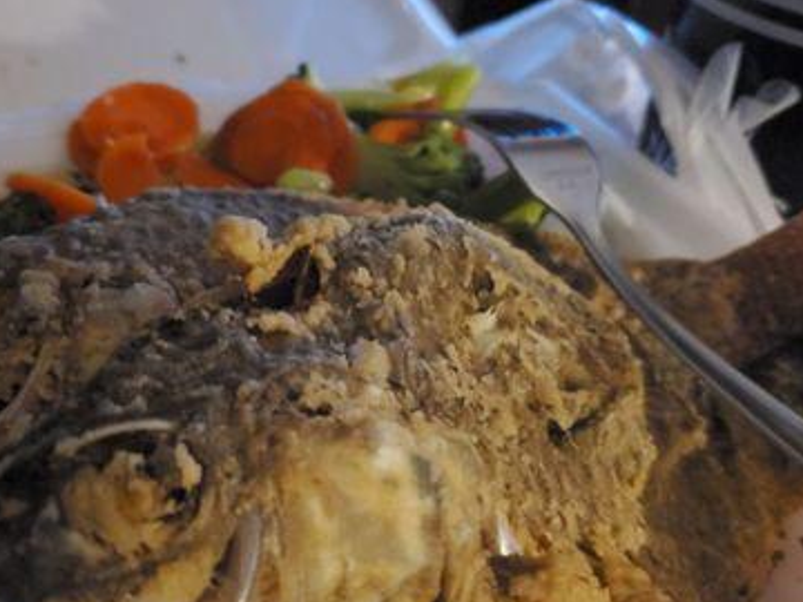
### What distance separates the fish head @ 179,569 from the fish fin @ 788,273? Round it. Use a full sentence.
From the fish head @ 179,569 to the fish fin @ 788,273 it is 6 inches.

